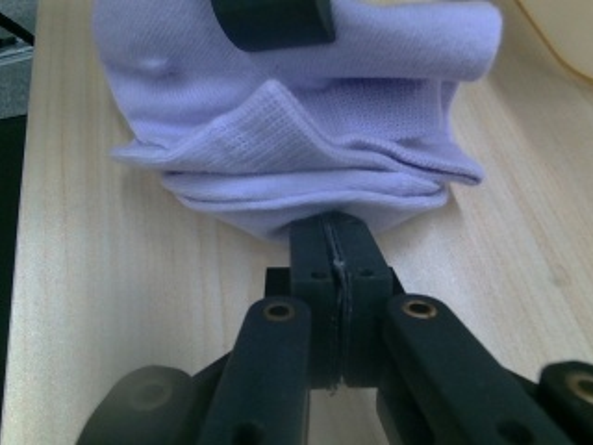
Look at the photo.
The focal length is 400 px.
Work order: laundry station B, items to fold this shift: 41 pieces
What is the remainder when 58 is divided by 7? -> 2
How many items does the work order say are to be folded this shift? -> 41 pieces
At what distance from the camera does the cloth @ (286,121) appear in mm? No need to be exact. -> It's about 82 mm away.
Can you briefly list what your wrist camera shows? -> Lavender cloth, black gripper fingers, a dark object at the top, a pale object in the corner, a tabletop
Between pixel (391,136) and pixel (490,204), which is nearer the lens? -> Pixel (391,136) is closer to the camera.
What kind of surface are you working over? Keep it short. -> A light wood-grain tabletop
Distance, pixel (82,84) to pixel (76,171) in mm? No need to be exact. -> It's about 40 mm.
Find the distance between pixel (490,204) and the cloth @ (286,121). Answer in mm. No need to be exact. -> It comes to 72 mm.
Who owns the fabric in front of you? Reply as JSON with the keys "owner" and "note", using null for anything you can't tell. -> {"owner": null, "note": "The photo doesn't show who owns the fabric."}
